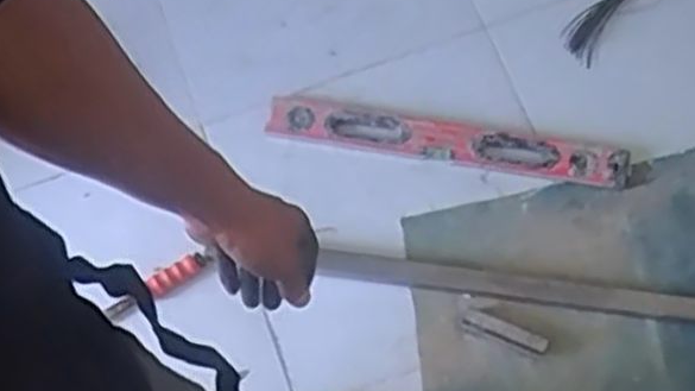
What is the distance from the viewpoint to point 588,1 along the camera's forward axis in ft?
5.009

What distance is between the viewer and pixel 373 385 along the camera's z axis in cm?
136.4

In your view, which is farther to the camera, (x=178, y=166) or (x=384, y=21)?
(x=384, y=21)

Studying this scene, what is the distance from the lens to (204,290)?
4.645 ft

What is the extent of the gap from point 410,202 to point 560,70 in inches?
13.15

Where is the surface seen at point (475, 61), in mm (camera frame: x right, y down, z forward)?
(215, -224, 1526)

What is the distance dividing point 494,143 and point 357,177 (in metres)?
0.226

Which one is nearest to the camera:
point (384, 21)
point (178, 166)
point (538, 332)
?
point (178, 166)

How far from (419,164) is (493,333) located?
0.298m

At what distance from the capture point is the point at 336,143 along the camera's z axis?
4.844 feet

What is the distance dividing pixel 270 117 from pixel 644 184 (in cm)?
60.7

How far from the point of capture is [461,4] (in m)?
1.578

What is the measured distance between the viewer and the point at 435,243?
4.645 ft

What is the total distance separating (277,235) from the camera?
2.311 ft

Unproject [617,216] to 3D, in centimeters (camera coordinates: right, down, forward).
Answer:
(42.5, 3.3, 141.8)

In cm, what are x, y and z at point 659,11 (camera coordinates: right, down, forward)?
(52.4, -30.9, 151.7)

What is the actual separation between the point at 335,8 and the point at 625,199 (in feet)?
1.959

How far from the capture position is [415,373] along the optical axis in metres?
1.356

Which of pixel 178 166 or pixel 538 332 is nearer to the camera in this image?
pixel 178 166

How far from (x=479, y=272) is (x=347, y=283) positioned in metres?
0.203

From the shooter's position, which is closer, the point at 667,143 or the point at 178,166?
the point at 178,166

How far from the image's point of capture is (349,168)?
1.469 meters

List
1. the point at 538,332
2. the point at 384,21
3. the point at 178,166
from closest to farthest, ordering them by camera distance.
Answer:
the point at 178,166, the point at 538,332, the point at 384,21
